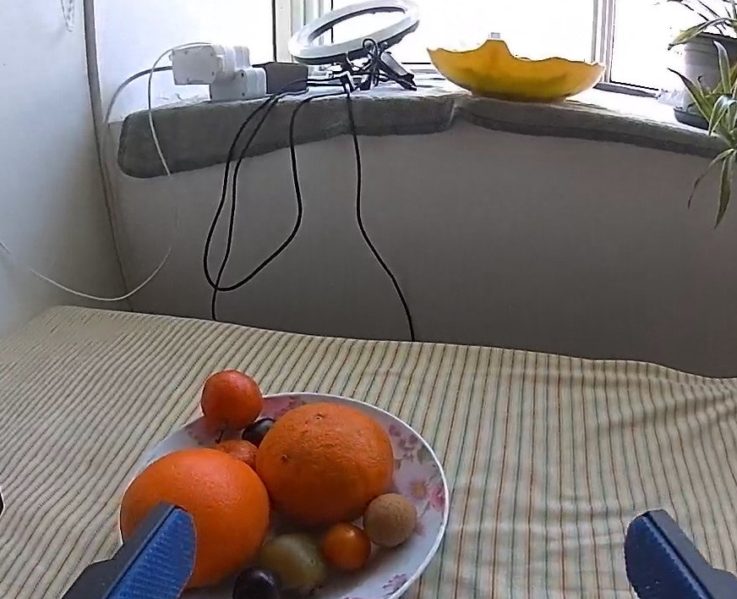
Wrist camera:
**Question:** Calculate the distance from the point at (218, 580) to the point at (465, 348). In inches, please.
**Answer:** 11 in

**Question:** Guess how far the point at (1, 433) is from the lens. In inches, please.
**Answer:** 14 in

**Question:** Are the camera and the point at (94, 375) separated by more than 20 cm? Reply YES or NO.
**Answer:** YES

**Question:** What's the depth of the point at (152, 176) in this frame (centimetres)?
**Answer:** 60 cm

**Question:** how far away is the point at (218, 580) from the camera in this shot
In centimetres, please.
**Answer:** 21 cm

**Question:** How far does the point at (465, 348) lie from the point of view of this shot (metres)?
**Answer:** 0.43 m

